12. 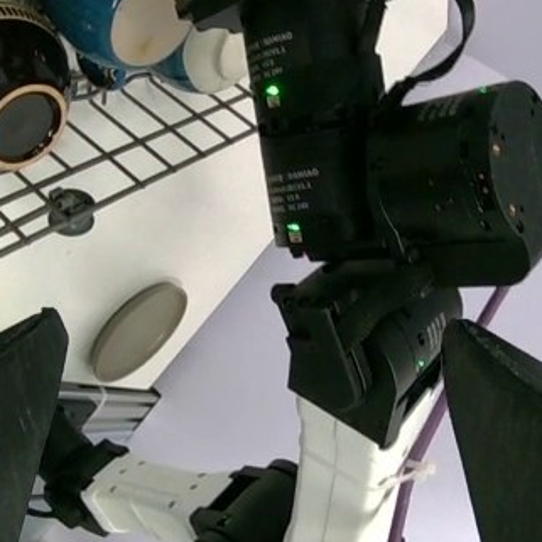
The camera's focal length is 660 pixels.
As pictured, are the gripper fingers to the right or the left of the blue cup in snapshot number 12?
Right.

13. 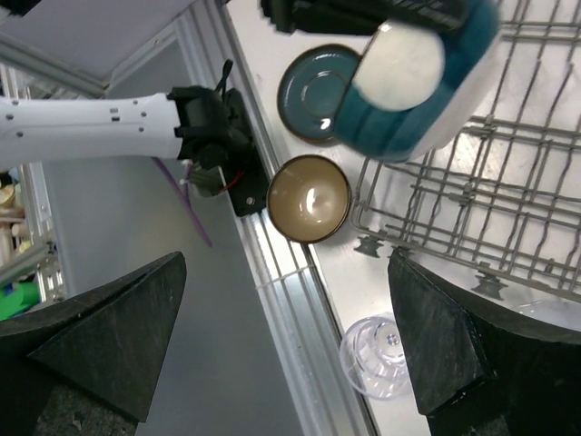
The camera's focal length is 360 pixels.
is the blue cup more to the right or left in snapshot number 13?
Right.

